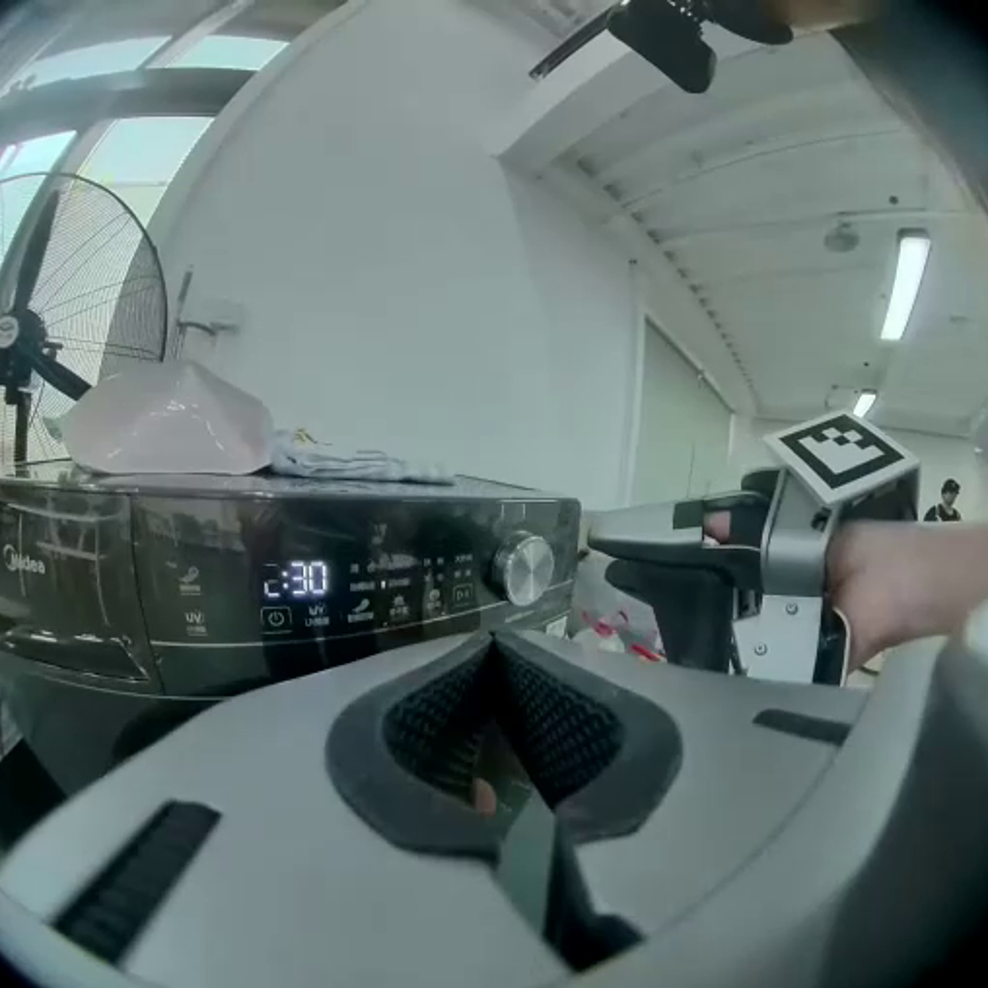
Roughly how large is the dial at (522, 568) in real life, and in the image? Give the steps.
Real size ~ 6.4 cm
Edges: (507, 600), (539, 535)
Size in the image = sqrt((539 - 507)**2 + (600 - 535)**2) = 72 px
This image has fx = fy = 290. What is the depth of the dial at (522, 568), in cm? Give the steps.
Depth = focal length * real size / size in the image = 290 * 6.4 / 72 = 25.8 cm
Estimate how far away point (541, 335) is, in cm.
120.8
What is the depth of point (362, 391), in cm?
84.7
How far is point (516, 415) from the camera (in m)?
1.190
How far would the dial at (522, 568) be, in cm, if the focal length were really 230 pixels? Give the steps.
Depth = focal length * real size / size in the image = 230 * 6.4 / 72 = 20.4 cm
